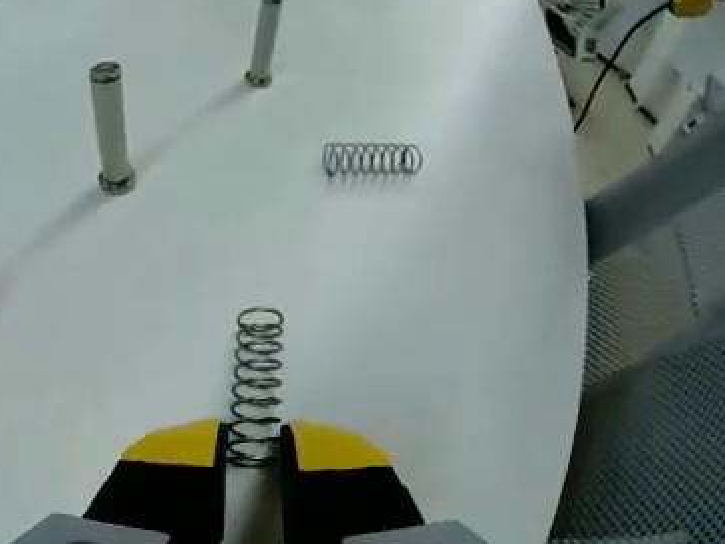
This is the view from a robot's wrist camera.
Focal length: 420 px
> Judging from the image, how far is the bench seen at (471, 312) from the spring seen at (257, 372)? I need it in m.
I'd say 0.096 meters.
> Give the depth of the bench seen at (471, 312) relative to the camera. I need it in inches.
The depth is 7.1 inches.
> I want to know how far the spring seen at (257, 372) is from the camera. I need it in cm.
About 13.3 centimeters from the camera.
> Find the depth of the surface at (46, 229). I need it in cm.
I'd estimate 13.0 centimeters.
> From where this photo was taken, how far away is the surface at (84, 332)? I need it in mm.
117 millimeters or so.
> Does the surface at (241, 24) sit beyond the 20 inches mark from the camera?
no
